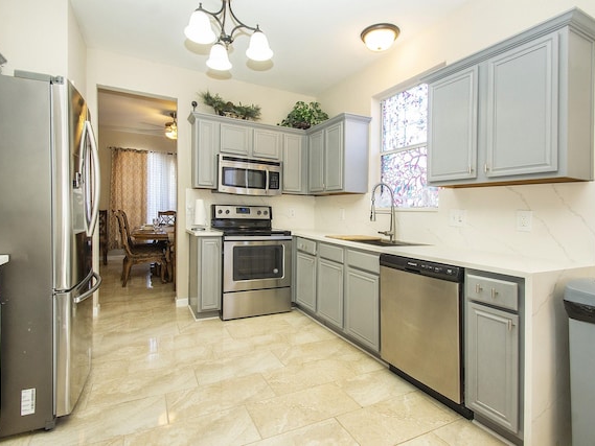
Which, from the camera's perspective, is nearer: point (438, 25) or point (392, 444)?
point (392, 444)

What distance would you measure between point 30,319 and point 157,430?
2.79 ft

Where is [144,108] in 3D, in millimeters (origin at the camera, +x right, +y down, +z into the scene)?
(-2656, -2006, 5719)

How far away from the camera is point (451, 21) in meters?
2.65

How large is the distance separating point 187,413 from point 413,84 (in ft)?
10.6

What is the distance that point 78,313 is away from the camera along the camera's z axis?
1.87 meters

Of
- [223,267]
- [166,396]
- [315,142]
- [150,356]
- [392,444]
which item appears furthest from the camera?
[315,142]

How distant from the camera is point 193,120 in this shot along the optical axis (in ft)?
12.1

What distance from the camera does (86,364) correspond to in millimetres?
2062

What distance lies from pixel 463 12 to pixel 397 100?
3.05 feet

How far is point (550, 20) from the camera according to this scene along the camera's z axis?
1657mm

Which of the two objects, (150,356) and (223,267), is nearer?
(150,356)

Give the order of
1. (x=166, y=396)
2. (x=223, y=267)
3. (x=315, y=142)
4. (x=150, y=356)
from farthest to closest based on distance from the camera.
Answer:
(x=315, y=142) → (x=223, y=267) → (x=150, y=356) → (x=166, y=396)

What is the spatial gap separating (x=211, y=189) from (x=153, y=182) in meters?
4.26

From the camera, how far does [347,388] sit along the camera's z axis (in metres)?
2.12

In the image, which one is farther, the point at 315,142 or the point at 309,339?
the point at 315,142

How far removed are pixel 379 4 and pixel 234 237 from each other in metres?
2.45

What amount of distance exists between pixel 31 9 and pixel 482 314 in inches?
152

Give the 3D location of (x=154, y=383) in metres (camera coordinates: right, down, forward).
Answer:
(-0.95, 1.07, 2.18)

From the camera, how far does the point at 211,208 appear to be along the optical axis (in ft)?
13.0

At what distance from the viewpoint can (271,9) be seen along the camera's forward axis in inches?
107

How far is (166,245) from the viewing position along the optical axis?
5171 millimetres

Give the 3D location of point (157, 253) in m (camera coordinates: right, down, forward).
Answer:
(-2.12, 0.46, 4.98)
